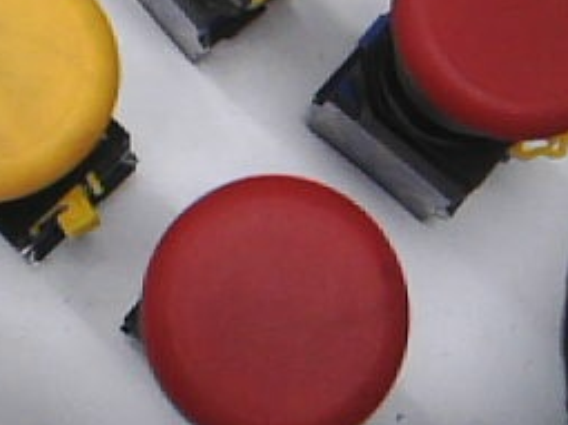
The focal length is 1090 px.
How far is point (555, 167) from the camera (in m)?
0.242
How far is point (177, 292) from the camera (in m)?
0.153
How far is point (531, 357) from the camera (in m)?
0.229
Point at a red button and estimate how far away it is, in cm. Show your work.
Position in the image: (275, 290)
Endpoints: (178, 217), (372, 411)
Size in pixels = sqrt((372 - 178)^2 + (411 - 217)^2) = 274 px
Actual size: about 3.8 cm
Distance = focal length * actual size / size in pixels = 1090 * 3.8 / 274 = 15.1 cm
